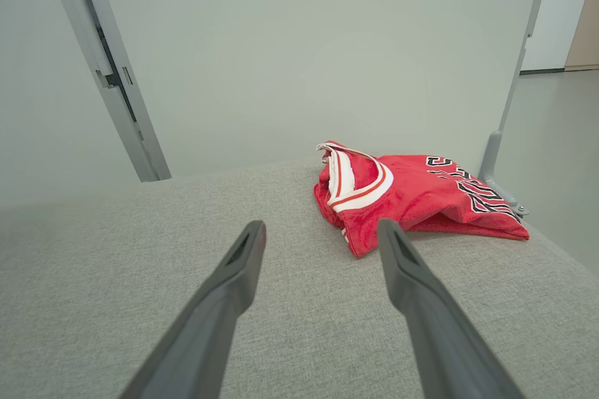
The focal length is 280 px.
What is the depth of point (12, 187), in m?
0.643
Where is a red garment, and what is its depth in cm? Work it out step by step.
Position in the image: (415, 190)
Endpoints: (315, 194), (522, 224)
Apparent size = √((522 − 315)² + (224 − 194)²) = 209 px
Actual size ≈ 21.4 cm
Distance = focal length × actual size ÷ apparent size = 280 × 21.4 ÷ 209 = 28.7 cm
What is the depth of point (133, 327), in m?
0.204
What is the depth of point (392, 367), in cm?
17.7
